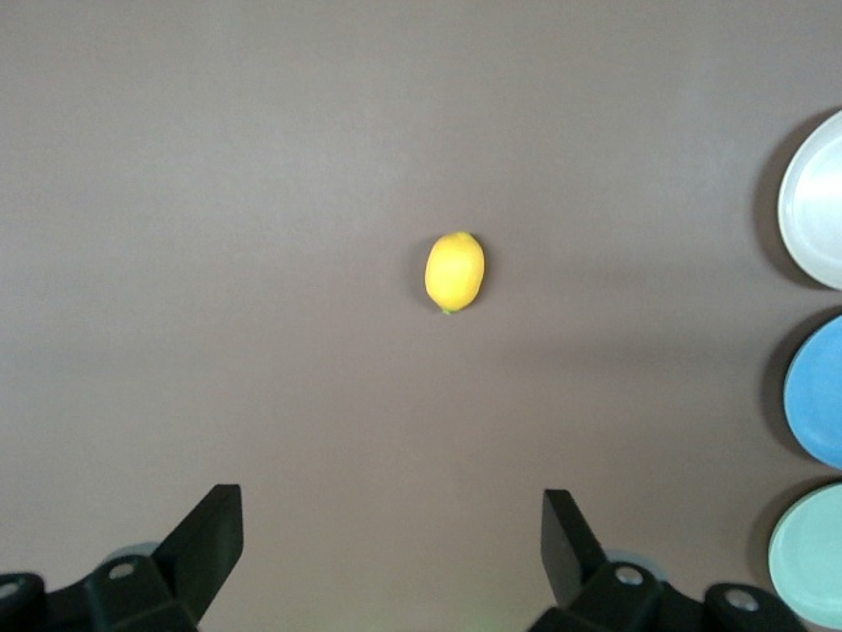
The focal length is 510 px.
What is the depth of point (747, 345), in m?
0.590
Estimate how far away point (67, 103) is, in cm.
58.4
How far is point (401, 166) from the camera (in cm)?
57.5
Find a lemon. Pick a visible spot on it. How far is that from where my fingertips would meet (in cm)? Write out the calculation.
Where the fingertips would meet: at (393, 514), depth ≈ 16.4 cm
Lemon: at (457, 260), depth ≈ 53.4 cm
Forward = object depth - fingertip depth = 53.4 - 16.4 = 37.0 cm
Right of the fingertips ≈ 4.4 cm
Down from the fingertips ≈ -12.7 cm
Straight-line distance = √(forward² + right² + down²) = √(37.0² + 4.4² + (-12.7)²) = 39.4 cm
